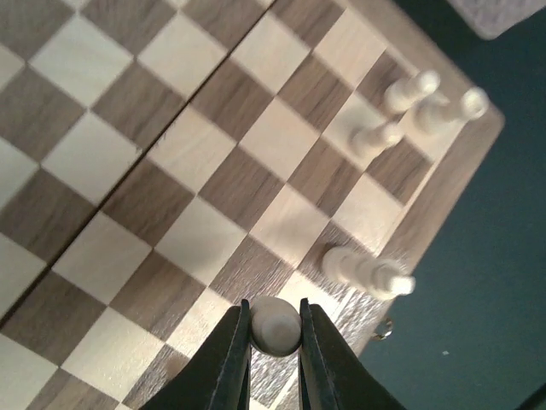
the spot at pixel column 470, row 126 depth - 190 millimetres.
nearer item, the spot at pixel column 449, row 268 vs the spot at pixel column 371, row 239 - The spot at pixel column 371, row 239.
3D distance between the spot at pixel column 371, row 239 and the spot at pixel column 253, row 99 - 92 millimetres.
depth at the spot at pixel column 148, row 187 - 148 millimetres.
